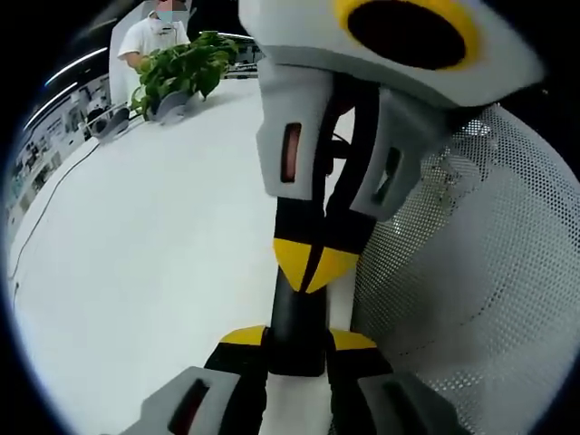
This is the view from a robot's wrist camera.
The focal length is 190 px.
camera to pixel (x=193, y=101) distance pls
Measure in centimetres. Roughly 42.5 centimeters
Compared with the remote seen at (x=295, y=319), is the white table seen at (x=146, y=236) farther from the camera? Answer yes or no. Yes
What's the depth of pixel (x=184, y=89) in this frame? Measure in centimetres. Roughly 33.5 centimeters
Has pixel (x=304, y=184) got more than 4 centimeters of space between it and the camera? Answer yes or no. Yes
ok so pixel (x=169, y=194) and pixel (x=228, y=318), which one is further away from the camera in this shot Pixel (x=169, y=194)
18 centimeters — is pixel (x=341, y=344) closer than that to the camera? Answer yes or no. Yes
